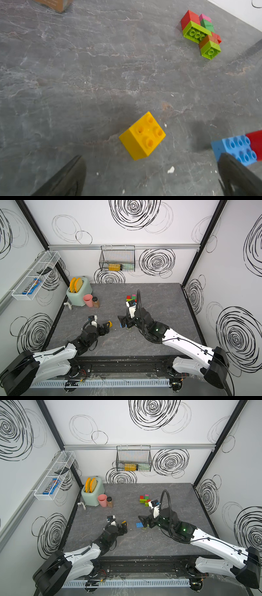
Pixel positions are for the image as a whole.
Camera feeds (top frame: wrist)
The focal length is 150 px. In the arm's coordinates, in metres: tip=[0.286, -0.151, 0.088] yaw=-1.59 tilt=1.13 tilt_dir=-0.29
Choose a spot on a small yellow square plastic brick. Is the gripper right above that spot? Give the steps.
Small yellow square plastic brick: pixel (142, 135)
Spot straight below the gripper: (112, 172)
Error right in the image ≈ 0.015 m
Error up in the image ≈ 0.029 m
Image right, in the arm's axes = (cos(yaw), sin(yaw)) = (cos(-1.59), sin(-1.59)) = (-0.019, -1.000)
Image up, in the arm's axes = (-sin(yaw), cos(yaw)) = (1.000, -0.019)
Move = error right * image right + error up * image up = 0.015 * (-0.019, -1.000) + 0.029 * (1.000, -0.019) = (0.029, -0.016) m
Target = tip + move = (0.286, -0.151) + (0.029, -0.016) = (0.315, -0.167) m
Length of the move = sqrt(0.029^2 + (-0.016)^2) = 0.033 m
Lined up (within 0.02 m)? 0.033 >= 0.02, so no
